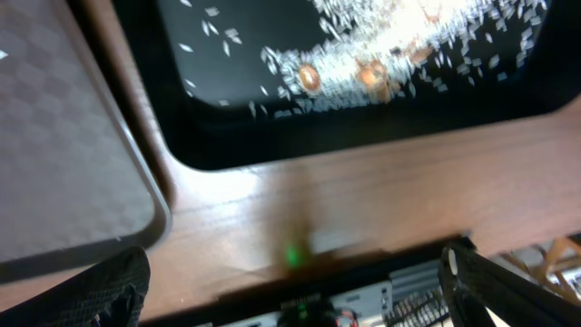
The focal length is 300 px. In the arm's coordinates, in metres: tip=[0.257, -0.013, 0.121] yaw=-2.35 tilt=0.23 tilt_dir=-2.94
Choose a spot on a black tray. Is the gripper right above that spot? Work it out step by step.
Black tray: at (222, 135)
Spot straight below the gripper: (252, 113)
Gap right in the image ~ -0.022 m
Gap up in the image ~ -0.013 m
Image right, in the arm's axes = (cos(yaw), sin(yaw)) = (cos(-2.35), sin(-2.35)) = (-0.703, -0.711)
Image up, in the arm's axes = (-sin(yaw), cos(yaw)) = (0.711, -0.703)
Move = gap right * image right + gap up * image up = -0.022 * (-0.703, -0.711) + (-0.013) * (0.711, -0.703) = (0.006, 0.025) m
Target = tip + move = (0.257, -0.013) + (0.006, 0.025) = (0.263, 0.012) m
Distance to move = sqrt(0.006**2 + 0.025**2) = 0.026 m
Lined up (within 0.02 m)? 0.026 >= 0.02, so no
